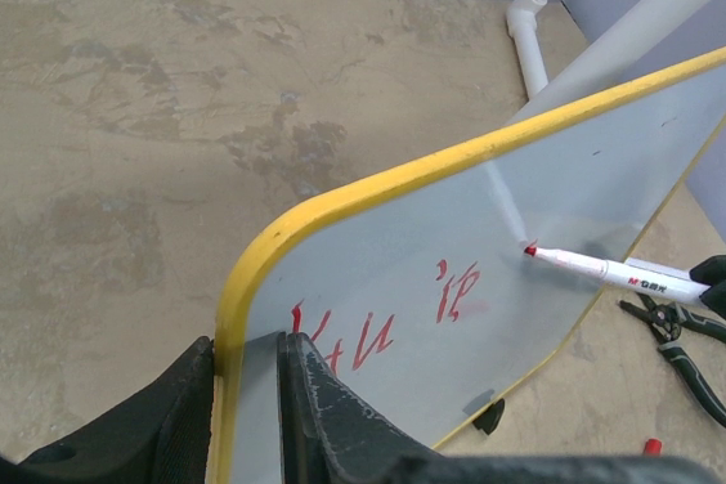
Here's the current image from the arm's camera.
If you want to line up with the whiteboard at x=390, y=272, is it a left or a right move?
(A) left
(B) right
B
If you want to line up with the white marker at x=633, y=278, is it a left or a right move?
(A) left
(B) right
B
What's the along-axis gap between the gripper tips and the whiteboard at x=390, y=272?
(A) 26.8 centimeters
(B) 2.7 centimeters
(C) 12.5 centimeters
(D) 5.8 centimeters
B
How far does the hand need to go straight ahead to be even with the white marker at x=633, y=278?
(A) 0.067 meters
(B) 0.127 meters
A
